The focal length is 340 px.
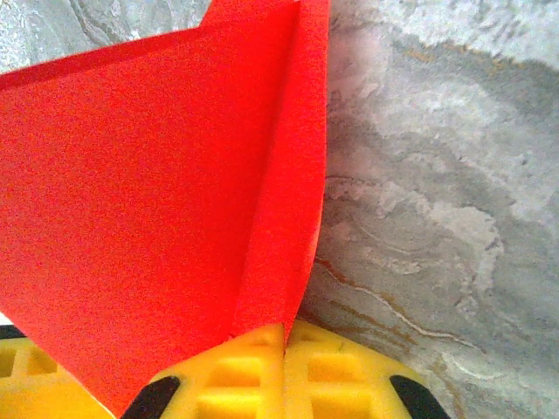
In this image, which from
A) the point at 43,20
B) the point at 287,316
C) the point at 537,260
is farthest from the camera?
the point at 43,20

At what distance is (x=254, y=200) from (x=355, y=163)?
29 millimetres

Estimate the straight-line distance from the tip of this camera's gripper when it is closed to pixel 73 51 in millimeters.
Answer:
155

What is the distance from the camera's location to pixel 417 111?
2.67 inches

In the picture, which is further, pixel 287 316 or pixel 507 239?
pixel 287 316

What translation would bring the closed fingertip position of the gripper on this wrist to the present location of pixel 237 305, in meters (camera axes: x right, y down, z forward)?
(-0.015, -0.005, 0.014)

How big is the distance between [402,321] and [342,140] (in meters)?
0.045

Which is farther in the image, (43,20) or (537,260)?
(43,20)

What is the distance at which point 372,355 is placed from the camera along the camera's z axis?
71mm

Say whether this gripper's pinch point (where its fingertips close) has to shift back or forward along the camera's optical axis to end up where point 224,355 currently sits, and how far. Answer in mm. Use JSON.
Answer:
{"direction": "back", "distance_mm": 21}

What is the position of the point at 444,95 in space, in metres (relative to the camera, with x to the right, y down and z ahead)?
(0.031, -0.022, 0.064)

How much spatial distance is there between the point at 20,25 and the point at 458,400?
254 millimetres

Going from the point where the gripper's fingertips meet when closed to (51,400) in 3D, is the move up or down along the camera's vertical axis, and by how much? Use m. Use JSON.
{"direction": "down", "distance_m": 0.019}

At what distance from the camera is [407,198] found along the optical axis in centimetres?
7.3

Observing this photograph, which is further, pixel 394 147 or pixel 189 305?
pixel 189 305

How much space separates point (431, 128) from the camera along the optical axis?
0.067 meters

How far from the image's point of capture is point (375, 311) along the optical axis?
3.32 inches

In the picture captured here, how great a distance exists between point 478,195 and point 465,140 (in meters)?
0.011

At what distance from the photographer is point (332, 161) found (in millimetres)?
83

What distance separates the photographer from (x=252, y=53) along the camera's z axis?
0.075 meters

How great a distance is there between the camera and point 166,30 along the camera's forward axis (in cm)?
10.9

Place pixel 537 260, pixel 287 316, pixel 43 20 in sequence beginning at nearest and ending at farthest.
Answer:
pixel 537 260 < pixel 287 316 < pixel 43 20

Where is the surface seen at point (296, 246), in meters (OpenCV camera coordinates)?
(0.004, 0.009, 0.088)

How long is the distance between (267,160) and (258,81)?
0.019 meters

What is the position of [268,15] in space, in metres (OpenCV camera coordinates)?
(-0.003, -0.042, 0.074)

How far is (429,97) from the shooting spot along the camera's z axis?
0.066 m
